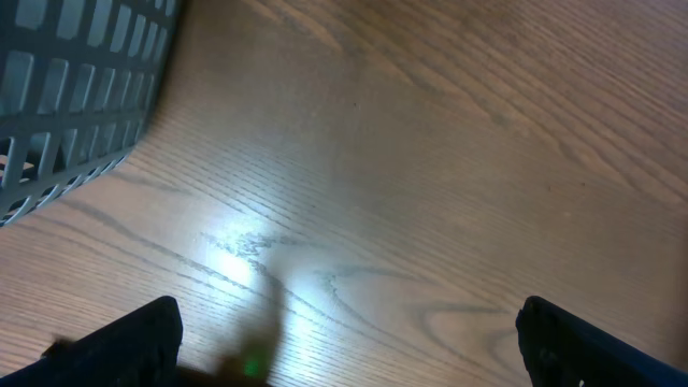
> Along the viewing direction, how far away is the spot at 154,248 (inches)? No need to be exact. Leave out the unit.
14
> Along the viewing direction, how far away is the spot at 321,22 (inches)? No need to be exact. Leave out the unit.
12
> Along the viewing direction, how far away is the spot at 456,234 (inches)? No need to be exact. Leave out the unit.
15
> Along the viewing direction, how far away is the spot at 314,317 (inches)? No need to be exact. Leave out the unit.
15
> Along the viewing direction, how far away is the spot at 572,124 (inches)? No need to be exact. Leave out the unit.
14
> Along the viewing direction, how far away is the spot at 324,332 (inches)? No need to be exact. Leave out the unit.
15
